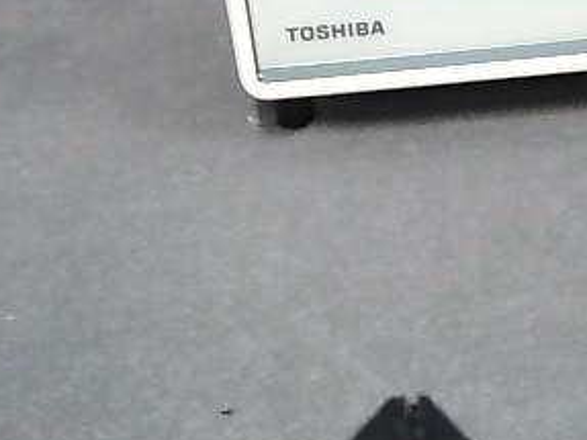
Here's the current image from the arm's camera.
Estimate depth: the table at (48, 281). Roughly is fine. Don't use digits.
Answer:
Fourteen inches.
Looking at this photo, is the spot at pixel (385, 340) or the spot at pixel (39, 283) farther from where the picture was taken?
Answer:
The spot at pixel (39, 283).
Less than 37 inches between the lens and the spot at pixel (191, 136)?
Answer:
Yes.
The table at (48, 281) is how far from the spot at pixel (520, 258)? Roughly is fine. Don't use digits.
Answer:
Seven inches.
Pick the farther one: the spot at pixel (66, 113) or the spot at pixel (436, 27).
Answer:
The spot at pixel (66, 113).
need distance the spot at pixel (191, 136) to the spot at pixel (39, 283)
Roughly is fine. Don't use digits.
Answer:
Five inches.
